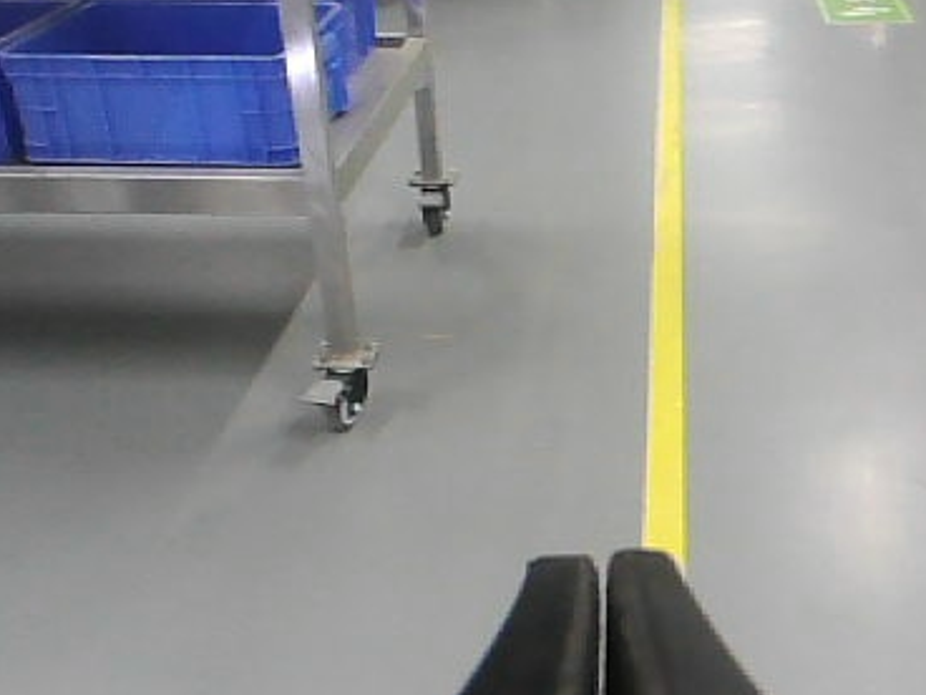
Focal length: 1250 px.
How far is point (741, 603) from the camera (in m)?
1.50
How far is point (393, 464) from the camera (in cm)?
177.9
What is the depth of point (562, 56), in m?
3.58
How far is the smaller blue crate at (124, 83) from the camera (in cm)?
180.7
